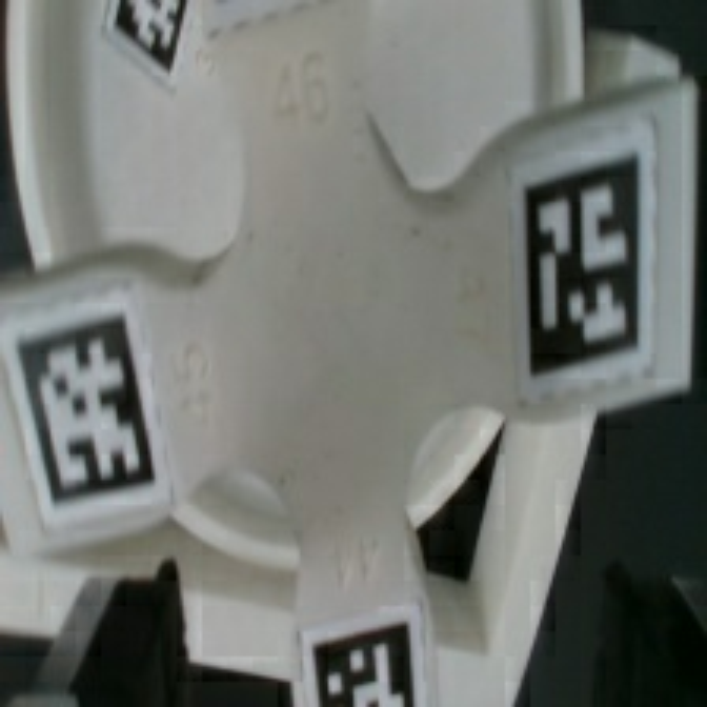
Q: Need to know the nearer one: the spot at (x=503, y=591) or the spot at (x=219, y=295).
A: the spot at (x=219, y=295)
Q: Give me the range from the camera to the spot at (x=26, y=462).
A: 9.1cm
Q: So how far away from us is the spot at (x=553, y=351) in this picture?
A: 9.1cm
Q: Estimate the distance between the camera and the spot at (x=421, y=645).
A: 10.3cm
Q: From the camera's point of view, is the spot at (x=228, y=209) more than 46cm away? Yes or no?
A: no
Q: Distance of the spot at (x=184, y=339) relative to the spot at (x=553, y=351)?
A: 6.6cm
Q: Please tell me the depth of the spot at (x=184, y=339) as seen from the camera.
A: 8.8cm
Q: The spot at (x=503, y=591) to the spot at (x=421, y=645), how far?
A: 13.6cm
